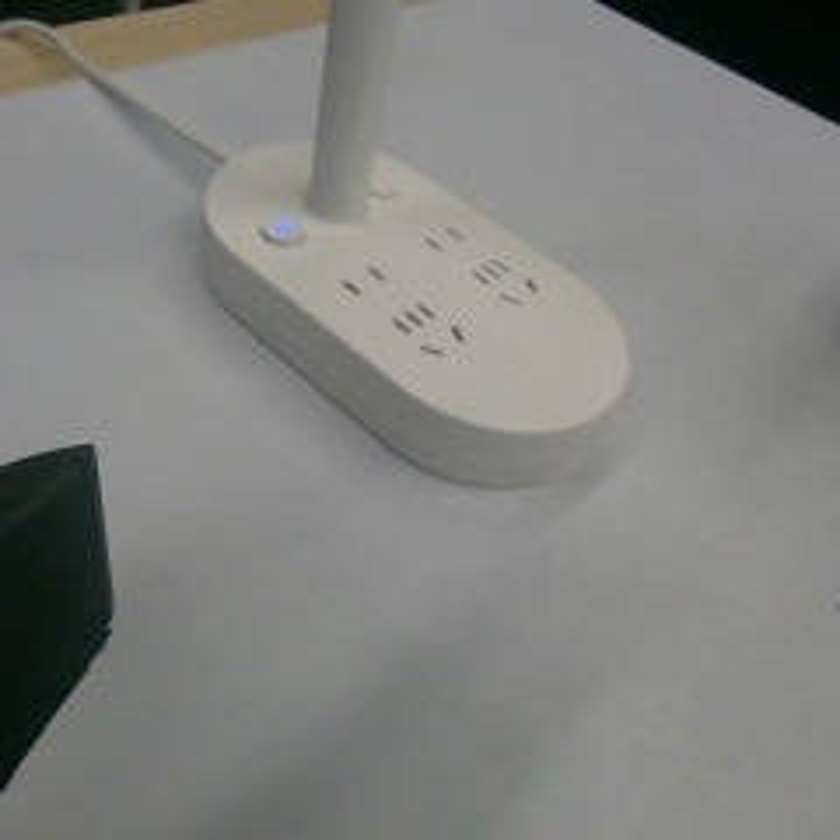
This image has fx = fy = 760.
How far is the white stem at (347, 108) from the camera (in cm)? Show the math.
Physical span ≈ 2.0 cm
Edges: (321, 105), (380, 112)
Apparent span = √((380 − 321)² + (112 − 105)²) = 59 px
Distance from the camera = focal length × physical span ÷ apparent span = 760 × 2.0 ÷ 59 = 25.8 cm
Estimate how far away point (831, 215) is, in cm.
42.4
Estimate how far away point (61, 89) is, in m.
0.37
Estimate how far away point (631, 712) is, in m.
0.22
